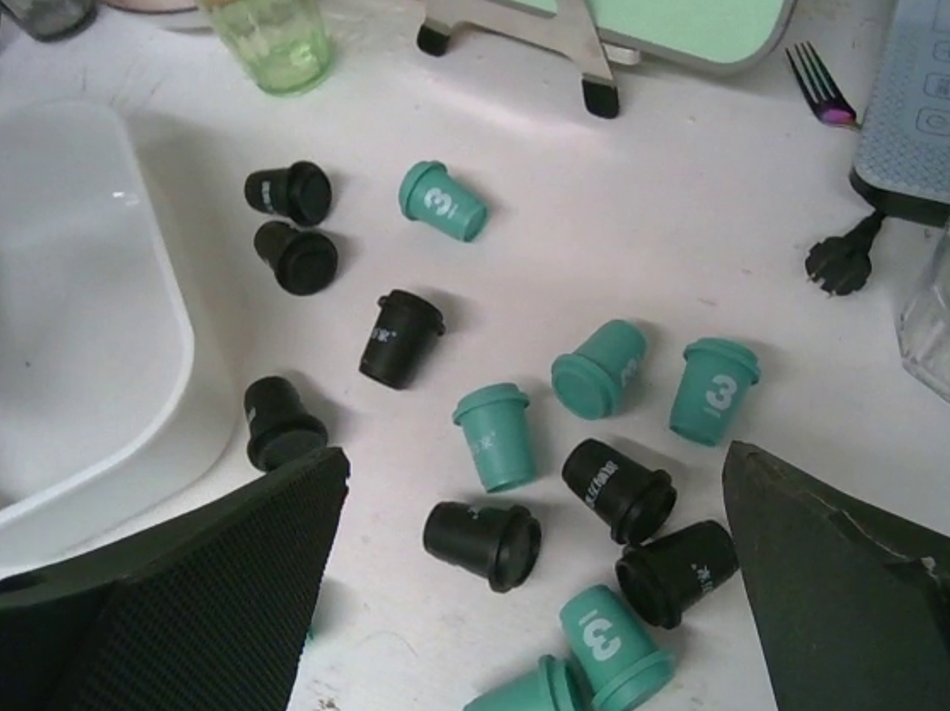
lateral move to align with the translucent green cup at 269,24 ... left 15.4 centimeters
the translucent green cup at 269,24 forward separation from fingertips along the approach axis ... 33.9 centimeters
